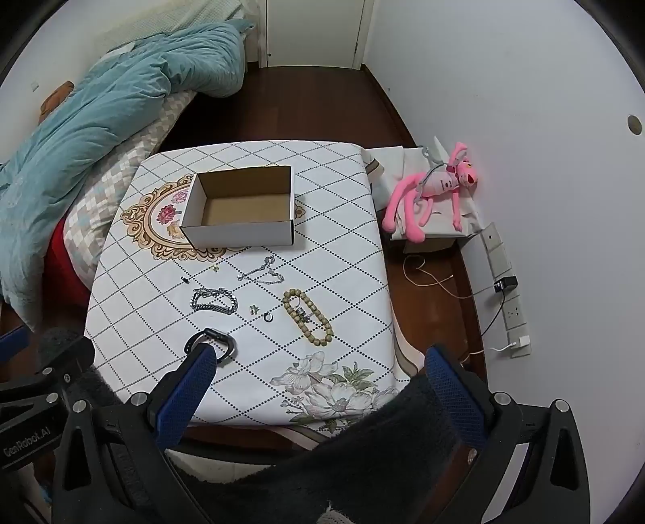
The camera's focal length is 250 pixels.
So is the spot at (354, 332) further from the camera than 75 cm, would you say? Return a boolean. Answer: false
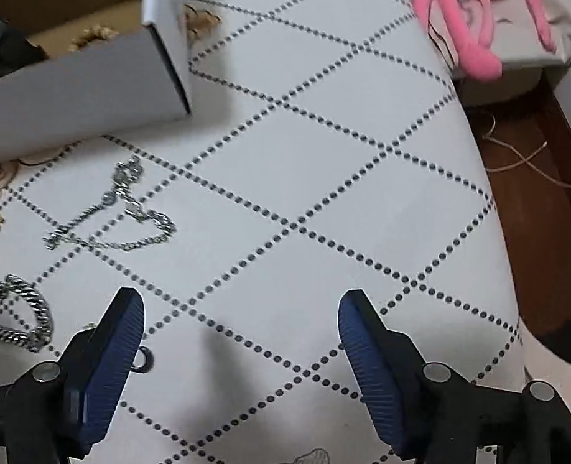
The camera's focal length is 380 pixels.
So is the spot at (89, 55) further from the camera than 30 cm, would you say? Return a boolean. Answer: false
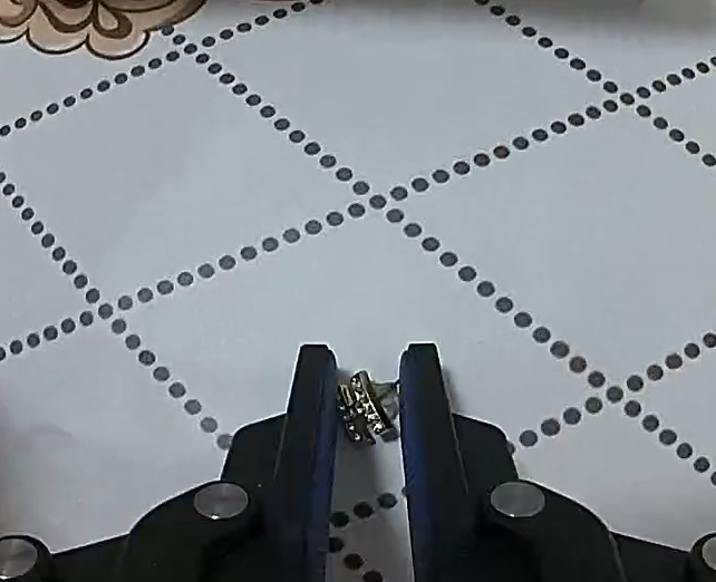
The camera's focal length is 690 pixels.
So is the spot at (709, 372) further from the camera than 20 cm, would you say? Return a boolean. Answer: false
